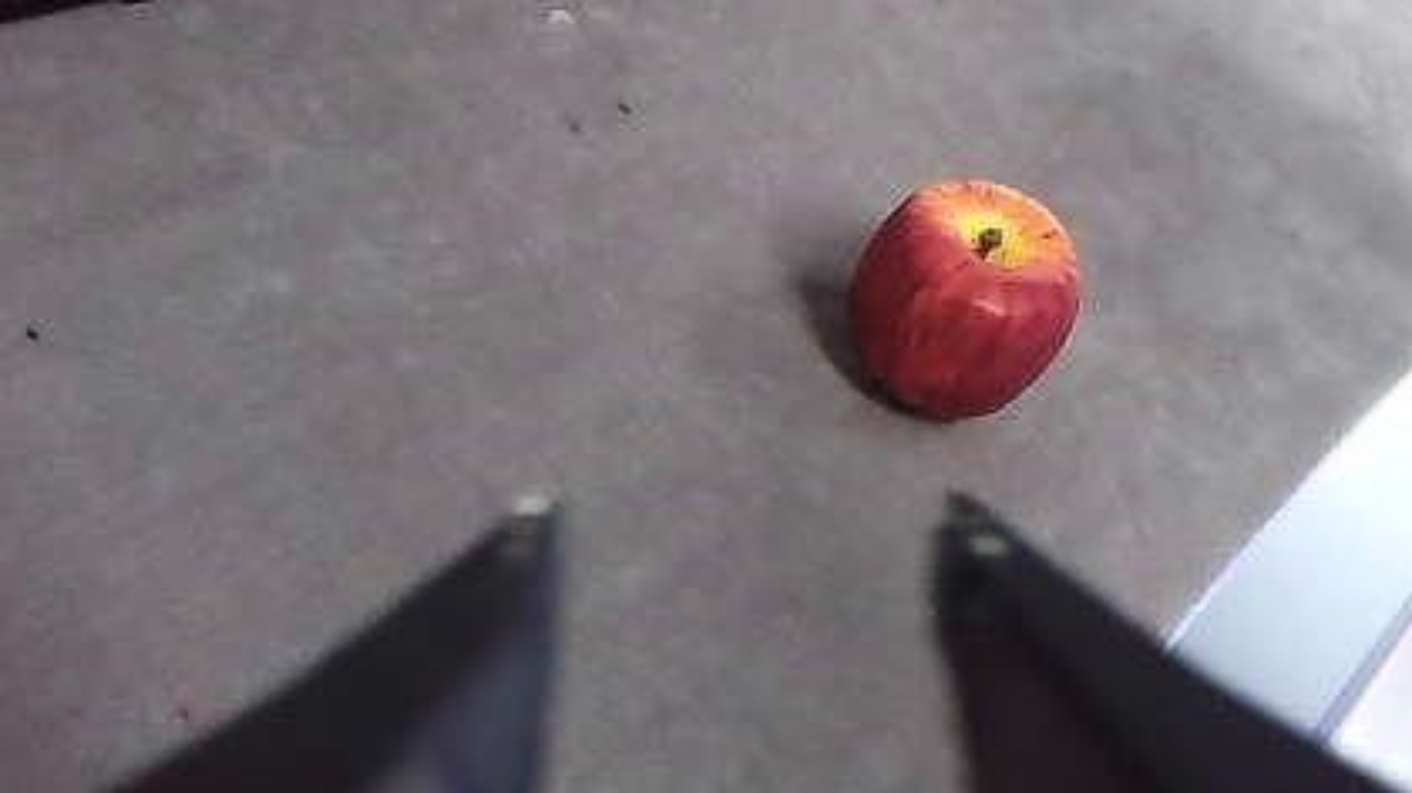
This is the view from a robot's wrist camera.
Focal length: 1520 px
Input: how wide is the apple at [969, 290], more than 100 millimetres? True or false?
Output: False
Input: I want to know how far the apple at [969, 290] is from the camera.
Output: The distance between the lens and the apple at [969, 290] is 459 millimetres.
